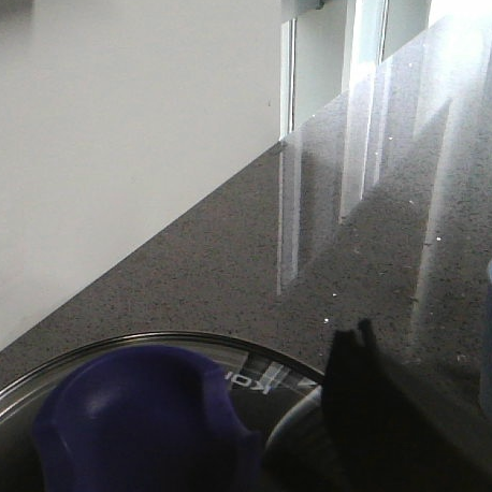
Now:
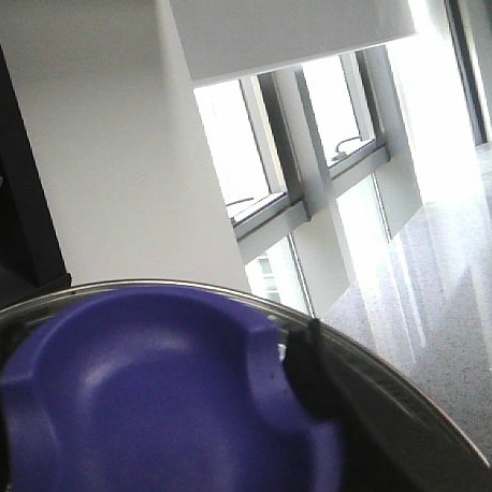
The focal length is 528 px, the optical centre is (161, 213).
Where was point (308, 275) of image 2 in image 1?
[299, 71]
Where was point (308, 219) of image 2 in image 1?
[320, 6]
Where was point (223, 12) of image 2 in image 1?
out of view
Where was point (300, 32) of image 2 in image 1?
out of view
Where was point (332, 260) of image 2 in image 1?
[330, 58]
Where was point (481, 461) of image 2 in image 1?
on the gripper
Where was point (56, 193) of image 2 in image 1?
out of view
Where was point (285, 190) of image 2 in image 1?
out of view
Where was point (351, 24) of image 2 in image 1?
out of view
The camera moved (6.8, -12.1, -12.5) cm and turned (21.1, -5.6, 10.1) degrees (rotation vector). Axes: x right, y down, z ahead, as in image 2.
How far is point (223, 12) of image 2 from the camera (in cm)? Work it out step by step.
Same point in image 1: out of view, so can't triangulate
Depth ~ 113.4 cm
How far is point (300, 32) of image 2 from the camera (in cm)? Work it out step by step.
Same point in image 1: out of view, so can't triangulate
Depth ~ 139.5 cm
